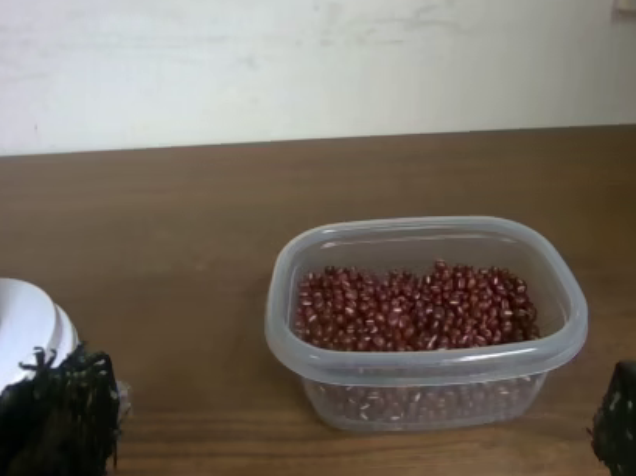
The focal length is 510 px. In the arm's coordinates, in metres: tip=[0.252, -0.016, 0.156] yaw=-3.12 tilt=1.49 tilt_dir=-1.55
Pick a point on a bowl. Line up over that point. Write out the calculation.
Bowl: pixel (347, 386)
Where the gripper would land: below the picture
Gap right in the picture ≈ -0.015 m
Gap up in the picture ≈ 0.101 m
Picture right, in the arm's axes = (cos(yaw), sin(yaw)) = (cos(-3.12), sin(-3.12)) = (-1.000, -0.022)
Picture up, in the arm's axes = (-sin(yaw), cos(yaw)) = (0.022, -1.000)
Move = gap right × picture right + gap up × picture up = -0.015 × (-1.000, -0.022) + 0.101 × (0.022, -1.000) = (0.017, -0.101) m
New position = tip + move = (0.252, -0.016) + (0.017, -0.101) = (0.269, -0.117) m
Distance to move = √(0.017² + (-0.101)²) = 0.102 m
Lined up to begin with (within 0.02 m)? 0.102 ≥ 0.02, so no
